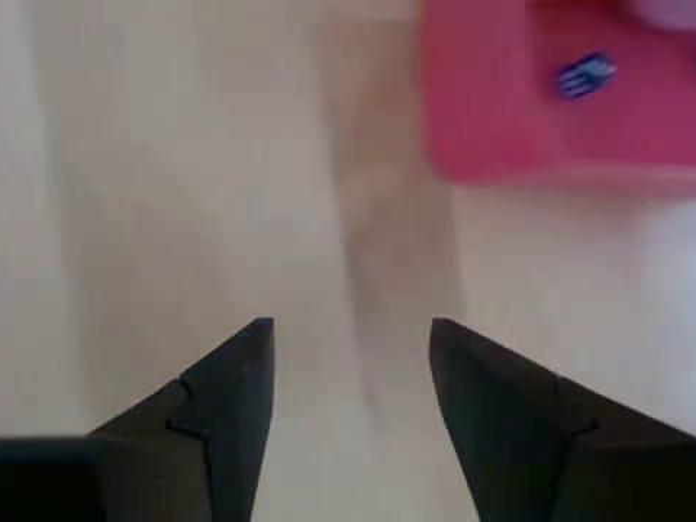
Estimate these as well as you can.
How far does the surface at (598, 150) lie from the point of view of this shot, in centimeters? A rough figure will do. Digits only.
21
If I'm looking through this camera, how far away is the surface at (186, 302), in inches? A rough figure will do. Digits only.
6
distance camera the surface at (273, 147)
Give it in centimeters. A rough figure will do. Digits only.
17
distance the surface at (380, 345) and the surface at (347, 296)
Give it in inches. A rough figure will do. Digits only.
1
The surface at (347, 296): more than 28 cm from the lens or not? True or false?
false
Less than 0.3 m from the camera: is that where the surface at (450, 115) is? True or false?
true
